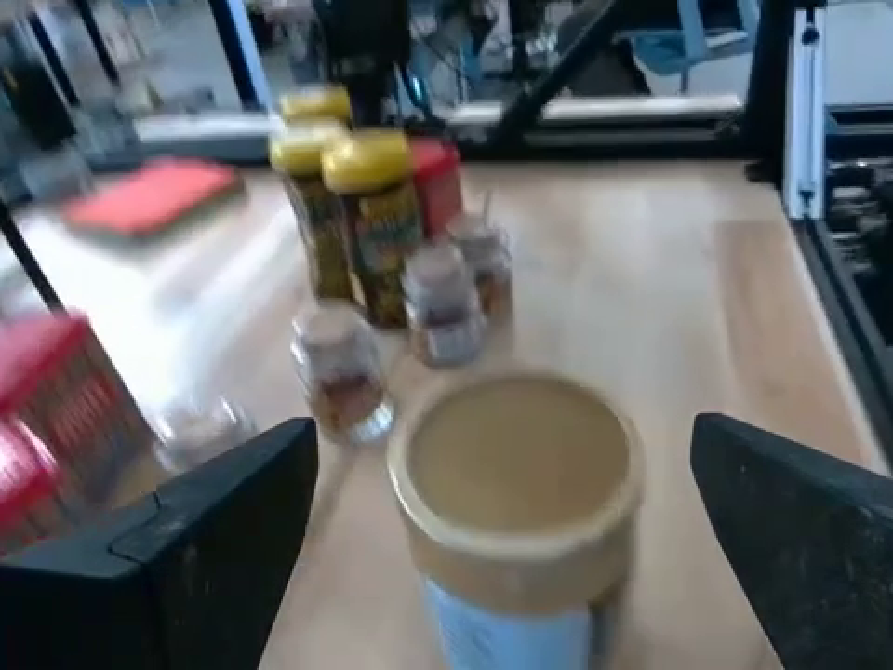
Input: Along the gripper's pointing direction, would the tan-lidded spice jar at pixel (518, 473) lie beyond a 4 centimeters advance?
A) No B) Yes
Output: A
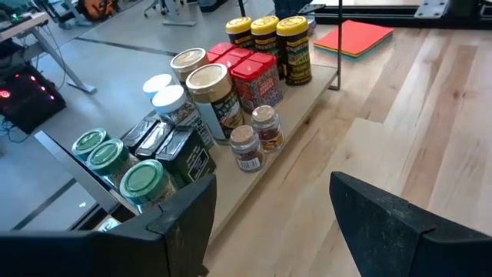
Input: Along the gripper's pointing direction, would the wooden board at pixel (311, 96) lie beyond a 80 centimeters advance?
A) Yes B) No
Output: B
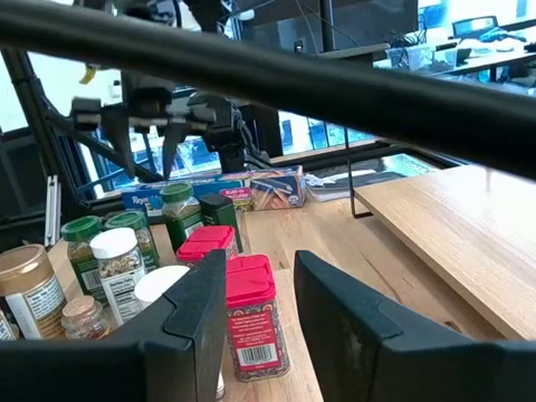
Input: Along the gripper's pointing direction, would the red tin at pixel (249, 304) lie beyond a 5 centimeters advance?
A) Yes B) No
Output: A
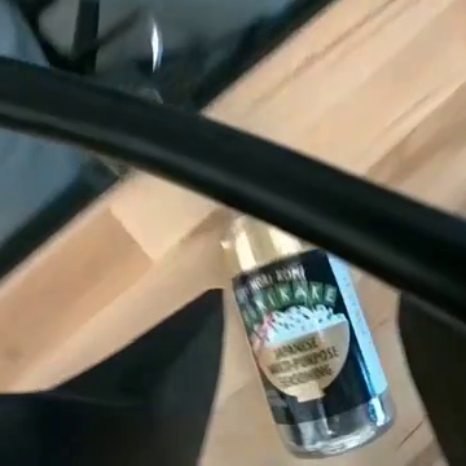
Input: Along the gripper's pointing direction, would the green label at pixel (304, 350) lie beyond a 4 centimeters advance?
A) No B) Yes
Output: B
